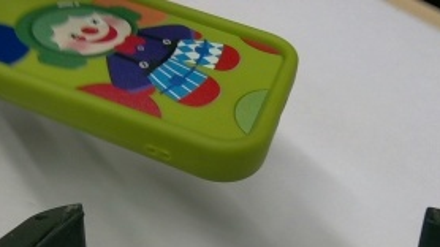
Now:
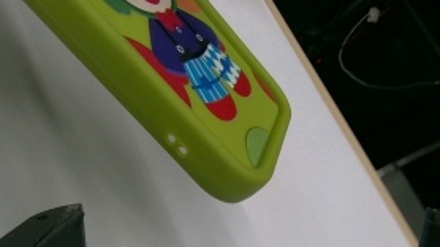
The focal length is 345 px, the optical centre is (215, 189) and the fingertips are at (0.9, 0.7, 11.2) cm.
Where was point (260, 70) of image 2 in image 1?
[250, 32]
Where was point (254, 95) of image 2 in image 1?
[244, 61]
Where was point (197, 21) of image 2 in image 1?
[163, 28]
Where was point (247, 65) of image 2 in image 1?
[233, 35]
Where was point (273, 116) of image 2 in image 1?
[274, 70]
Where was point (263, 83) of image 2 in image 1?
[258, 42]
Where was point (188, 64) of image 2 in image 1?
[154, 73]
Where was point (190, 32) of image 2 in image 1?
[155, 42]
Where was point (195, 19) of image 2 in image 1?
[161, 27]
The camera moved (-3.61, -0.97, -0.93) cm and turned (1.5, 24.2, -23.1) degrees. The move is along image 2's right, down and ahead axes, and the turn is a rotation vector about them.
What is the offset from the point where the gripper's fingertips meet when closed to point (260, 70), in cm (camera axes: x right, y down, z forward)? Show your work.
Match in image 1: (250, 32)
Lens distortion: small
Corrected for the turn = (250, 32) rotated by (-1.5, -24.2, 23.1) degrees = (164, 38)
Parallax in x = 164 − 260 = -96 px
Pixels from centre = 164 − 215 = -51 px
Depth = (focal length × move right − pixels from centre × move ahead) ÷ parallax = (345 × (-3.61) − (-51) × (-0.93)) ÷ (-96) = (-1245.45 − 47.43) ÷ (-96) = -1292.88 ÷ (-96) = 13.5 cm
Right of the camera = (x − centre x) × depth ÷ focal length = (260 − 215) × 13.5 ÷ 345 = 1.8 cm
Down from the camera = (y − centre y) × depth ÷ focal length = (70 − 189) × 13.5 ÷ 345 = -4.7 cm
Offset = (right, down, depth) − fingertips = (1.8, -4.7, 13.5) − (0.9, 0.7, 11.2) = (0.9, -5.4, 2.3) cm
Would closing now pinch that exact spot? no
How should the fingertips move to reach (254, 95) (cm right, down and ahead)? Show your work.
Match in image 1: (244, 61)
Lens distortion: small
Corrected for the turn = (244, 61) rotated by (-1.5, -24.2, 23.1) degrees = (147, 61)
Parallax in x = 147 − 254 = -107 px
Pixels from centre = 147 − 215 = -68 px
Depth = (focal length × move right − pixels from centre × move ahead) ÷ parallax = (345 × (-3.61) − (-68) × (-0.93)) ÷ (-107) = (-1245.45 − 63.24) ÷ (-107) = -1308.69 ÷ (-107) = 12.2 cm
Right of the camera = (x − centre x) × depth ÷ focal length = (254 − 215) × 12.2 ÷ 345 = 1.4 cm
Down from the camera = (y − centre y) × depth ÷ focal length = (95 − 189) × 12.2 ÷ 345 = -3.3 cm
Offset = (right, down, depth) − fingertips = (1.4, -3.3, 12.2) − (0.9, 0.7, 11.2) = (0.5, -4.0, 1.0) cm
Would closing now pinch that exact spot? no
